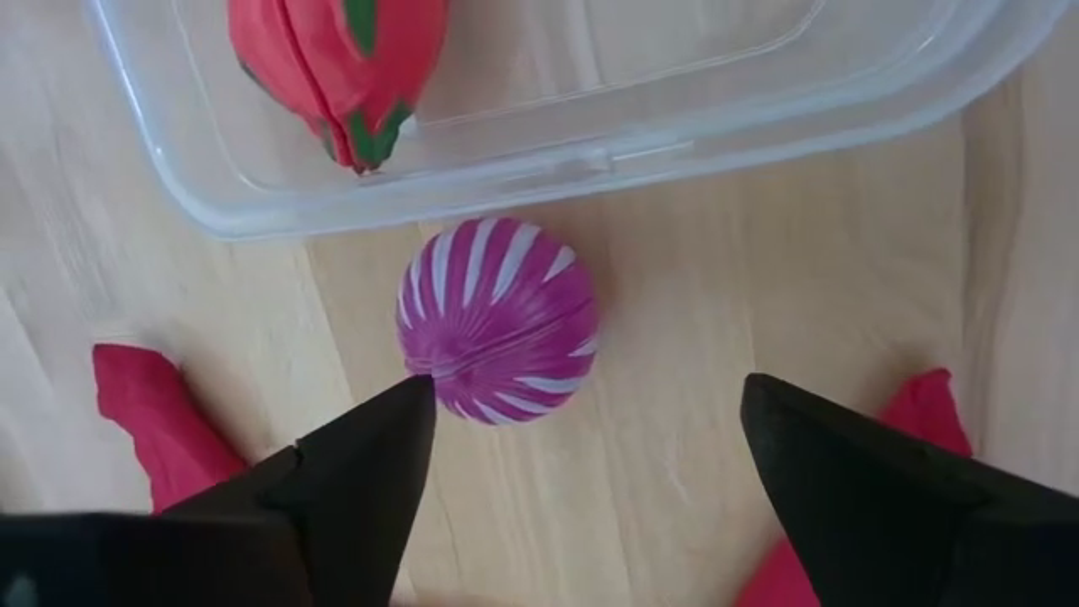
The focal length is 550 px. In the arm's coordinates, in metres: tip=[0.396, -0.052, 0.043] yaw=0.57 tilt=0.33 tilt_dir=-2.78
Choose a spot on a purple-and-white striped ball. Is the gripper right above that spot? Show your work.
Purple-and-white striped ball: pixel (498, 321)
Going straight down, the gripper lands at: (637, 329)
Gap right in the picture ≈ -0.024 m
Gap up in the picture ≈ 0.012 m
Picture right, in the arm's axes = (cos(yaw), sin(yaw)) = (cos(0.57), sin(0.57)) = (0.842, 0.540)
Picture up, in the arm's axes = (-sin(yaw), cos(yaw)) = (-0.540, 0.842)
Move = gap right × picture right + gap up × picture up = -0.024 × (0.842, 0.540) + 0.012 × (-0.540, 0.842) = (-0.027, -0.003) m
Target = tip + move = (0.396, -0.052) + (-0.027, -0.003) = (0.369, -0.055) m
Distance to move = √((-0.027)² + (-0.003)²) = 0.027 m
Lined up (within 0.02 m)? 0.027 ≥ 0.02, so no
